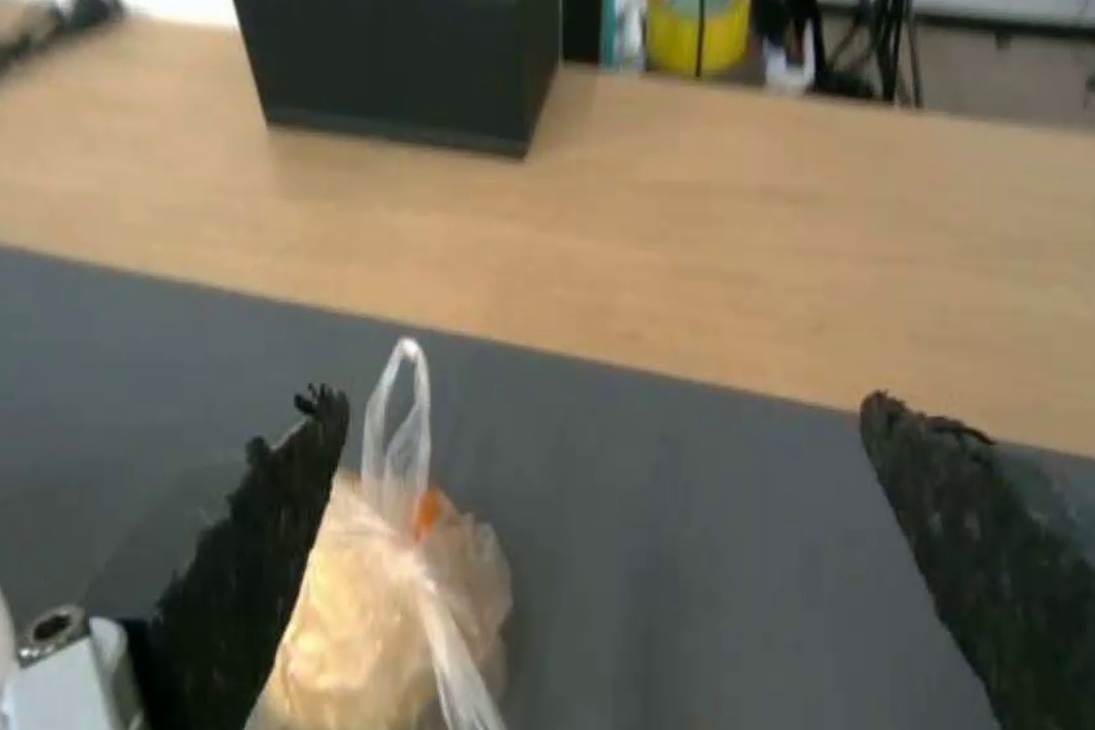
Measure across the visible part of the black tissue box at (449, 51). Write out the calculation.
True size ≈ 22.5 cm
Edges: (249, 51), (558, 51)
Size in pixels = 558 - 249 = 309 px
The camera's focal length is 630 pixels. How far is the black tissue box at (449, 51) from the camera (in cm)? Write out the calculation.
Distance = focal length · true size / size in pixels = 630 · 22.5 / 309 = 45.9 cm
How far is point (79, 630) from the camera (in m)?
0.072
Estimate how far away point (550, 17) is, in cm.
47.3
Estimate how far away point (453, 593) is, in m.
0.220
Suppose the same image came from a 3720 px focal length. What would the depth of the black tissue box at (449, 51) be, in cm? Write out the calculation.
Distance = focal length · true size / size in pixels = 3720 · 22.5 / 309 = 270.9 cm
